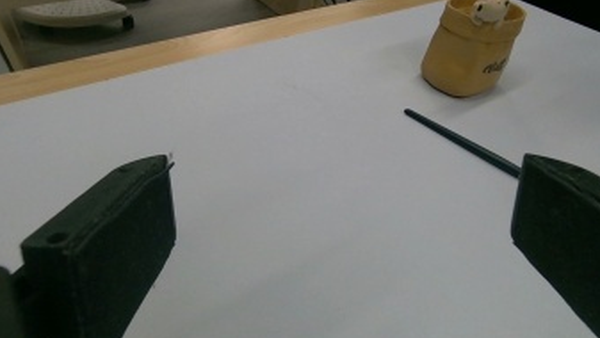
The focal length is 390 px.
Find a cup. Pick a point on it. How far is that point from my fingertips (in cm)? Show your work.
Where the fingertips would meet: pixel (336, 174), depth ≈ 11.4 cm
Cup: pixel (470, 45), depth ≈ 34.6 cm
Ahead = object depth - fingertip depth = 34.6 - 11.4 = 23.2 cm
Right of the fingertips ≈ 14.1 cm
Down from the fingertips ≈ -10.1 cm
Total distance = √(ahead² + right² + down²) = √(23.2² + 14.1² + (-10.1)²) = 29.0 cm
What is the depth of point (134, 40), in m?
1.69
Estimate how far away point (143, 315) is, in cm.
20.3
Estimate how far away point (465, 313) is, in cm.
21.4
